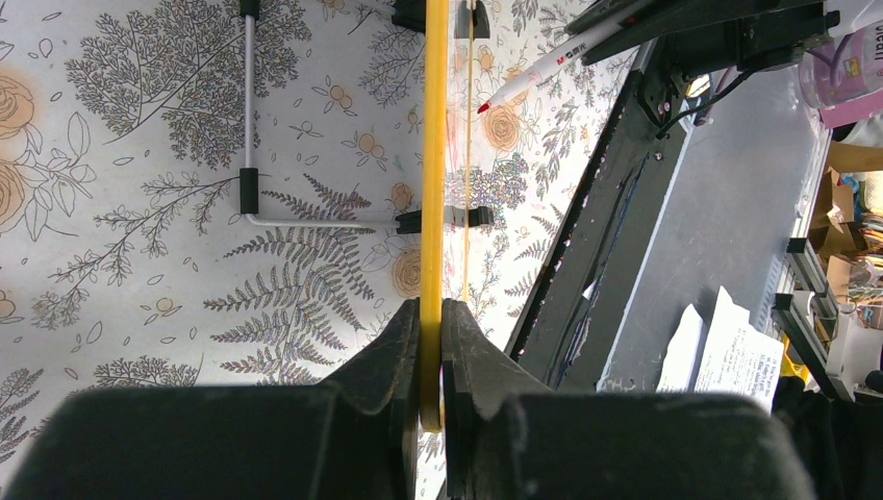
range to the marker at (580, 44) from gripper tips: 16 cm
